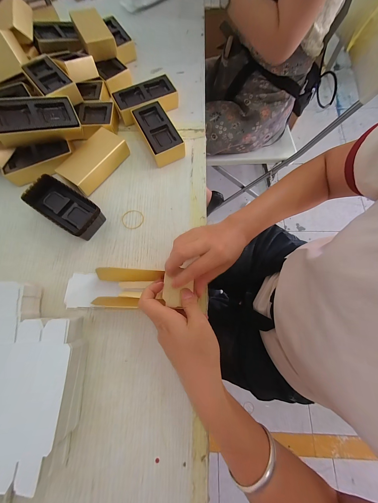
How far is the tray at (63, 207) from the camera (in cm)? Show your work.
Edge pixels: (32, 185), (98, 229)
Actual span: about 12.8 cm
Span in the image = sqrt((98 - 32)^2 + (229 - 185)^2) = 79 px
Focal length: about 200 px
Distance = focal length * actual span / span in the image = 200 * 12.8 / 79 = 32.4 cm
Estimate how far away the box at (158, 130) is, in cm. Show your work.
Edge pixels: (144, 105), (174, 162)
Actual span: about 11.6 cm
Span in the image = sqrt((174 - 144)^2 + (162 - 105)^2) = 64 px
Distance = focal length * actual span / span in the image = 200 * 11.6 / 64 = 36.2 cm
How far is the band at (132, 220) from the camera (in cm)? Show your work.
Edge pixels: (121, 219), (144, 219)
Actual span: about 3.8 cm
Span in the image = 144 - 121 = 23 px
Distance = focal length * actual span / span in the image = 200 * 3.8 / 23 = 33.0 cm
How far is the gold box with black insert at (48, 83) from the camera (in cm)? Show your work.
Edge pixels: (31, 60), (74, 105)
Actual span: about 11.4 cm
Span in the image = sqrt((74 - 31)^2 + (105 - 60)^2) = 62 px
Distance = focal length * actual span / span in the image = 200 * 11.4 / 62 = 36.8 cm
